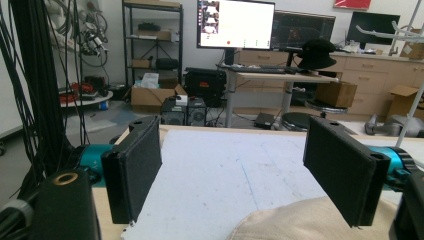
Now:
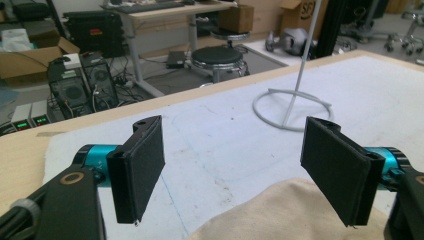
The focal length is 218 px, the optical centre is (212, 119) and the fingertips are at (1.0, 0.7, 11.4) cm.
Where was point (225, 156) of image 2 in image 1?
[306, 179]
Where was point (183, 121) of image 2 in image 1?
[271, 146]
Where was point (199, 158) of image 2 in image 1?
[281, 173]
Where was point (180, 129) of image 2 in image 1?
[267, 151]
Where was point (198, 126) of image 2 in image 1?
[284, 153]
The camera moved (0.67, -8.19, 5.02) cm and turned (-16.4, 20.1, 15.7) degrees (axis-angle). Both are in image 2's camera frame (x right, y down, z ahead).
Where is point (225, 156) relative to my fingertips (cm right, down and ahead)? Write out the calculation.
Match in image 1: (306, 179)
Lens distortion: small
Corrected for the turn = (306, 179) rotated by (16.4, -20.1, -15.7) degrees = (227, 98)
Shift in y = 98 - 156 = -58 px
Pixels from centre = 98 - 119 = -21 px
Depth = (focal length * move down - pixels from centre * move ahead) / shift = (218 * (-8.19) - (-21) * 5.02) / (-58) = (-1785.42 - (-105.42)) / (-58) = -1680 / (-58) = 29.0 cm
Right of the camera = (x - centre x) * depth / focal length = (225 - 212) * 29.0 / 218 = 1.7 cm
Down from the camera = (y - centre y) * depth / focal length = (156 - 119) * 29.0 / 218 = 4.9 cm
Offset = (right, down, depth) - fingertips = (1.7, 4.9, 29.0) - (1.0, 0.7, 11.4) = (0.7, 4.2, 17.6) cm
Is that point where the fingertips would close? no
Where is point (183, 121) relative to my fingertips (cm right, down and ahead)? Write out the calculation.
Match in image 1: (271, 146)
Lens distortion: small
Corrected for the turn = (271, 146) rotated by (16.4, -20.1, -15.7) degrees = (190, 77)
Shift in y = 77 - 121 = -44 px
Pixels from centre = 77 - 119 = -42 px
Depth = (focal length * move down - pixels from centre * move ahead) / shift = (218 * (-8.19) - (-42) * 5.02) / (-44) = (-1785.42 - (-210.84)) / (-44) = -1574.58 / (-44) = 35.8 cm
Right of the camera = (x - centre x) * depth / focal length = (183 - 212) * 35.8 / 218 = -4.8 cm
Down from the camera = (y - centre y) * depth / focal length = (121 - 119) * 35.8 / 218 = 0.3 cm
Offset = (right, down, depth) - fingertips = (-4.8, 0.3, 35.8) - (1.0, 0.7, 11.4) = (-5.8, -0.4, 24.4) cm
Is that point where the fingertips would close? no
